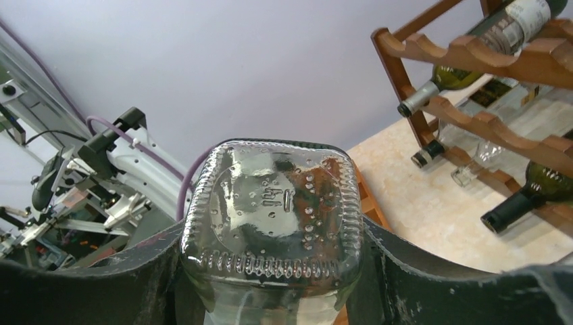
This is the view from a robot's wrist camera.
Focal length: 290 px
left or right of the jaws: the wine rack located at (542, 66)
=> right
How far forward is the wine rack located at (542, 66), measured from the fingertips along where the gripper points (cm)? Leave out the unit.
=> 14.5
